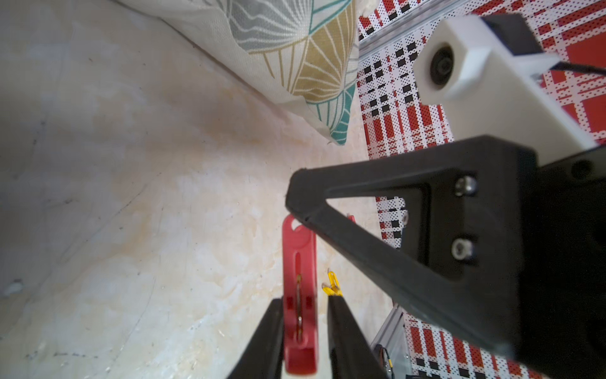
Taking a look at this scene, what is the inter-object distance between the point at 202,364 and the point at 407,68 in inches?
30.11

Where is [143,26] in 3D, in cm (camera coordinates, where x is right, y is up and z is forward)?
(-14.3, 13.2, 18.5)

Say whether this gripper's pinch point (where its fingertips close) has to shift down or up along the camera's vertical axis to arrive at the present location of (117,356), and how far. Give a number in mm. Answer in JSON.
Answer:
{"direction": "down", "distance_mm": 54}

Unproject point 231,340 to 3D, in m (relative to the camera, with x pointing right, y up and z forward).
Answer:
(-0.071, -0.137, 0.203)

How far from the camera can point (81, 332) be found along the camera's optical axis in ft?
0.422

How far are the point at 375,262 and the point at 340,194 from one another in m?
0.026

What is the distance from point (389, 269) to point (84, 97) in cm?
21.4

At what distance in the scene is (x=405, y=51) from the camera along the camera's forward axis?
2.097 feet

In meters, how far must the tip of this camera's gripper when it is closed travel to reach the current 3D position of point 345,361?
0.036

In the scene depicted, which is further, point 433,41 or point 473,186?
point 433,41

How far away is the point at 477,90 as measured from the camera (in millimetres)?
107

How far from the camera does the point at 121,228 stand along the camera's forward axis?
0.152 metres

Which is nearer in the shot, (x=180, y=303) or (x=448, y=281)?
(x=448, y=281)

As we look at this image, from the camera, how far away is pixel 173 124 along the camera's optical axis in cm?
19.2

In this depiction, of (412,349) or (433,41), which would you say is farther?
(412,349)

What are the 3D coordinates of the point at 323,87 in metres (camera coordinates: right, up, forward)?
(0.018, 0.095, 0.217)

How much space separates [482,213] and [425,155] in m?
0.025

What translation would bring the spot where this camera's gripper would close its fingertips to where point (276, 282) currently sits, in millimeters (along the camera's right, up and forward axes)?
(-37, -58, 165)

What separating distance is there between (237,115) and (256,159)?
0.171 feet

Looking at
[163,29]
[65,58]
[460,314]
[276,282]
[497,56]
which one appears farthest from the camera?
[276,282]

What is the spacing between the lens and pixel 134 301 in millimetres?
151

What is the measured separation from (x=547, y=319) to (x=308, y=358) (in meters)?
0.073

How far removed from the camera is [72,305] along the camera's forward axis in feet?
0.418

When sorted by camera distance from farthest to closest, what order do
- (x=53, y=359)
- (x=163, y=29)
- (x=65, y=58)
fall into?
(x=163, y=29) → (x=65, y=58) → (x=53, y=359)

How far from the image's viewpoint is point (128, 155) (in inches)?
6.38

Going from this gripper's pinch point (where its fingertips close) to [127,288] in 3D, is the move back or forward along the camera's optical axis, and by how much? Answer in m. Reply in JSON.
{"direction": "forward", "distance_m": 0.054}

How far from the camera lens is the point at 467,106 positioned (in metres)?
0.114
